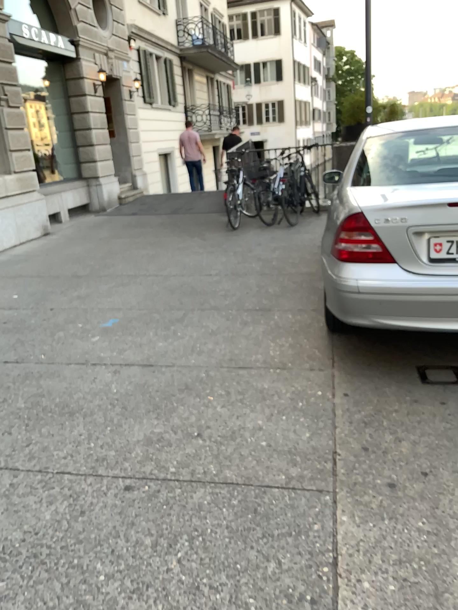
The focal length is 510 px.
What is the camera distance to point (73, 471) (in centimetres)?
230

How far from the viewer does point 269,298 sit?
178 inches

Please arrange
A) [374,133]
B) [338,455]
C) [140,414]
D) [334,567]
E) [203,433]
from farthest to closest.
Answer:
[374,133] → [140,414] → [203,433] → [338,455] → [334,567]

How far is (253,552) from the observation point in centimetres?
180

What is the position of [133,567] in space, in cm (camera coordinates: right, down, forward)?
(-33, 91, 177)

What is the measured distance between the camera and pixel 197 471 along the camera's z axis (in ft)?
7.40

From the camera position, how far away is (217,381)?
309 centimetres

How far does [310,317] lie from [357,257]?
4.30ft

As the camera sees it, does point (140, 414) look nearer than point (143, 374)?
Yes

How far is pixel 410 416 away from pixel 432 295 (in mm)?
624

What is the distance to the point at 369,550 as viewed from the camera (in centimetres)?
178

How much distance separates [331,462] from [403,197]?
1.36 m

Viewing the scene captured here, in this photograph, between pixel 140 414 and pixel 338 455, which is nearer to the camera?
pixel 338 455

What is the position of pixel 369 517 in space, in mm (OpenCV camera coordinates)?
(527, 807, 1937)

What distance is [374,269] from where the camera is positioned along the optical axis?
2.76 meters

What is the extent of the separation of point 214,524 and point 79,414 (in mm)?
1159

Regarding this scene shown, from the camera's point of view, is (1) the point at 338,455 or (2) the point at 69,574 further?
(1) the point at 338,455

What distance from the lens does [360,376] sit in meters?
3.03

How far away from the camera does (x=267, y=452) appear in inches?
93.0

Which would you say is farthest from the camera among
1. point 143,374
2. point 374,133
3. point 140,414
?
point 374,133

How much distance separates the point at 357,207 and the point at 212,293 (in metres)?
2.22

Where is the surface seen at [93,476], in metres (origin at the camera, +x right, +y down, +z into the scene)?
(-0.60, 0.76, 2.26)

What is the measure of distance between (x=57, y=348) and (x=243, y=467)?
1998 mm
